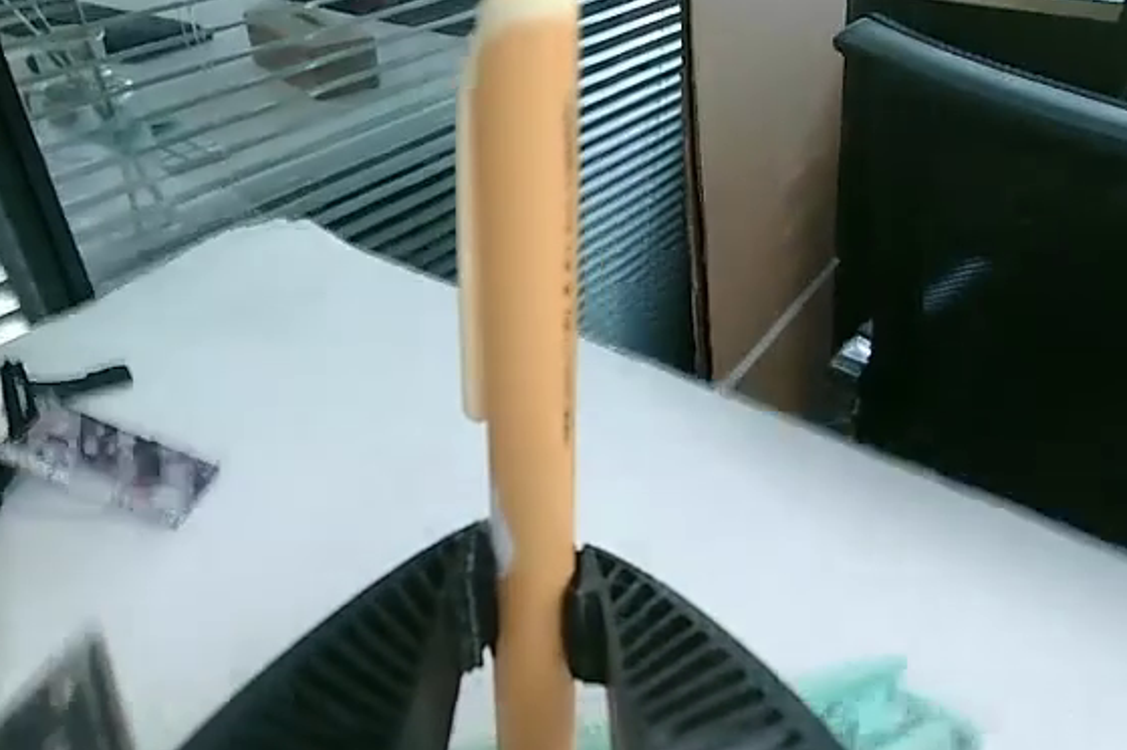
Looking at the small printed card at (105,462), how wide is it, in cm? around 4.3 cm
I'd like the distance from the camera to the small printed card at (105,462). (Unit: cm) around 48.9 cm
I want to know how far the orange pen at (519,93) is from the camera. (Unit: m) around 0.108 m
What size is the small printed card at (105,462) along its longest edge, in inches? around 3.9 in
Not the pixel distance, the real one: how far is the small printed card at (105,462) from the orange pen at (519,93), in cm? around 45.6 cm
